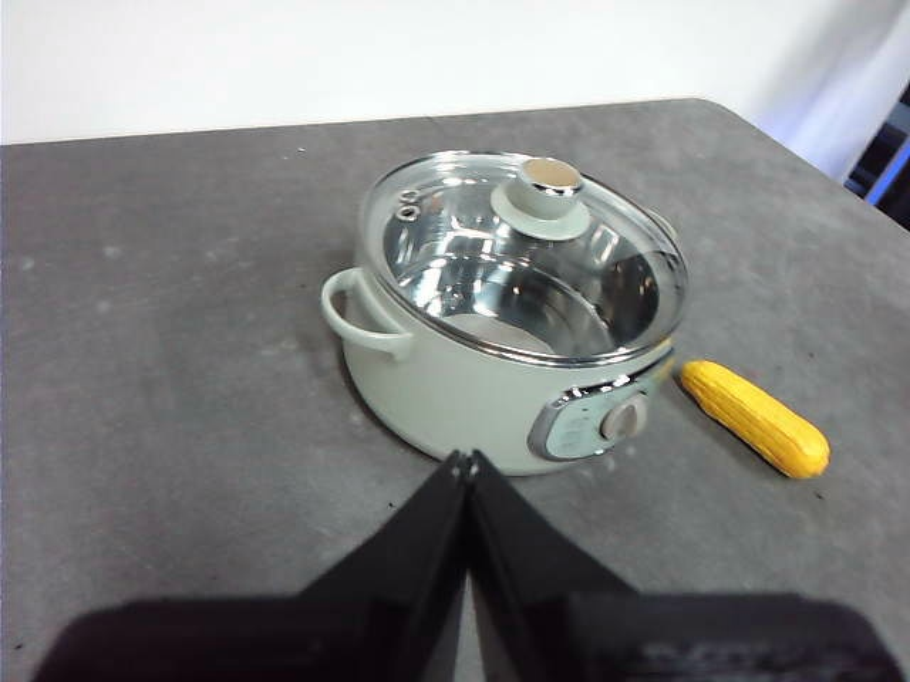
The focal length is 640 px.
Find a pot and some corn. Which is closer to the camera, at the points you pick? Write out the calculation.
Pot: at (469, 385), depth ≈ 39.7 cm
Corn: at (754, 415), depth ≈ 52.9 cm
Comparison: 39.7 < 52.9
Closer to the camera: pot
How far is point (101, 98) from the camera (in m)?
0.675
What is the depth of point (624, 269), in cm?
52.2
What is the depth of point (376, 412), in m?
0.471
